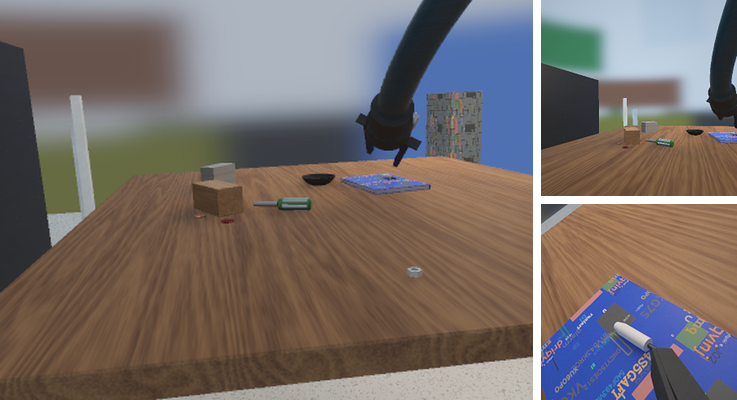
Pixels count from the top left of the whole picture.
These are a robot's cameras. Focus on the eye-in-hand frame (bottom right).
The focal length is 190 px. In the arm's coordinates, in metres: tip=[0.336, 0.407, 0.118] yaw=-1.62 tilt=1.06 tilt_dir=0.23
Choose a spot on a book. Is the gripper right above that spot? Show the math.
Book: at (622, 368)
Going straight down, the gripper lands at: (637, 392)
Gap right in the picture ~ -0.010 m
Gap up in the picture ~ 0.017 m
Picture right, in the arm's axes = (cos(yaw), sin(yaw)) = (cos(-1.62), sin(-1.62)) = (-0.049, -0.999)
Picture up, in the arm's axes = (-sin(yaw), cos(yaw)) = (0.999, -0.049)
Move = gap right * picture right + gap up * picture up = -0.010 * (-0.049, -0.999) + 0.017 * (0.999, -0.049) = (0.017, 0.009) m
Target = tip + move = (0.336, 0.407) + (0.017, 0.009) = (0.353, 0.416) m
Distance to move = sqrt(0.017**2 + 0.009**2) = 0.019 m
Lined up (within 0.02 m)? 0.019 < 0.02, so yes
